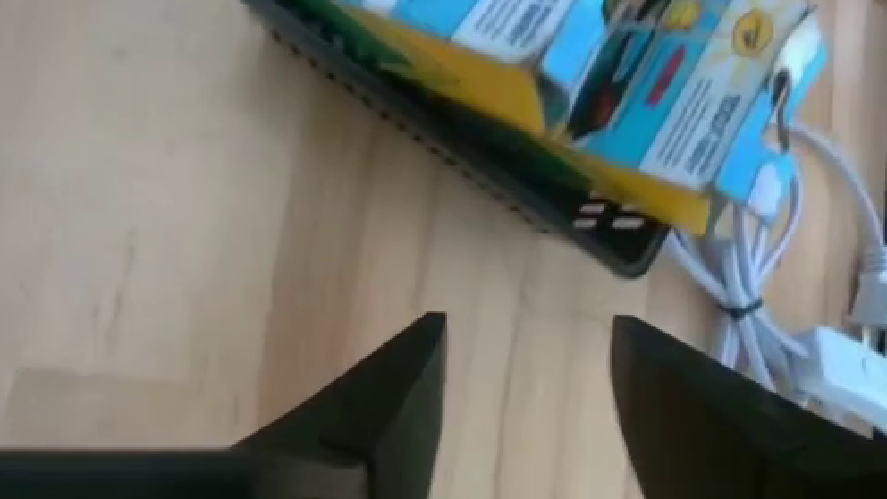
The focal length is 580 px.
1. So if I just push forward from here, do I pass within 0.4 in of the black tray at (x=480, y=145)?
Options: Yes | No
No
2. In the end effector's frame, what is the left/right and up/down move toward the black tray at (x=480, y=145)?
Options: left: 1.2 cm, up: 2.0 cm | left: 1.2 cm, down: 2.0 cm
left: 1.2 cm, up: 2.0 cm
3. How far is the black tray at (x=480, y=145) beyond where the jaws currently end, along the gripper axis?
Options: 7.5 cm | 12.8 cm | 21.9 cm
7.5 cm
